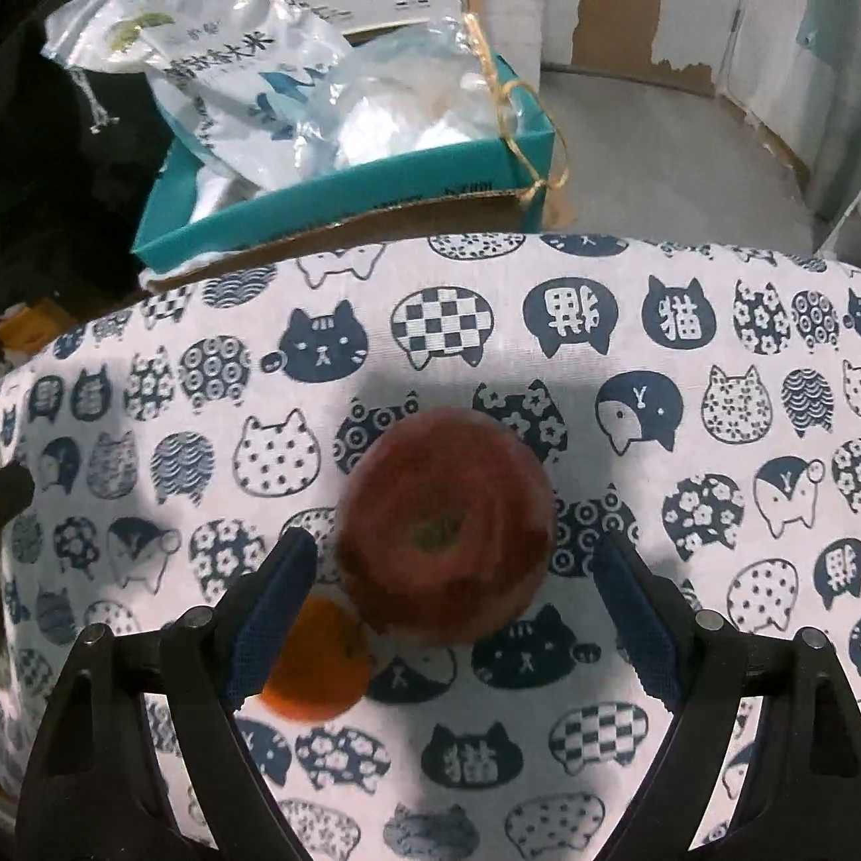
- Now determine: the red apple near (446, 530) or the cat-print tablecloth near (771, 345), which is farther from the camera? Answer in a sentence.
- Comparing the cat-print tablecloth near (771, 345) and the red apple near (446, 530), the more distant object is the cat-print tablecloth.
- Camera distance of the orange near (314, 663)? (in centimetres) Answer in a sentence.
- In camera coordinates, the orange near (314, 663) has a depth of 10.5cm.
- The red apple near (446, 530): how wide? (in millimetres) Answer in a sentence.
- The span of the red apple near (446, 530) from edge to edge is 58mm.
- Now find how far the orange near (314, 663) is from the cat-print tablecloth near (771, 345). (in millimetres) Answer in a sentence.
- The estimated distance from the orange near (314, 663) to the cat-print tablecloth near (771, 345) is 231mm.
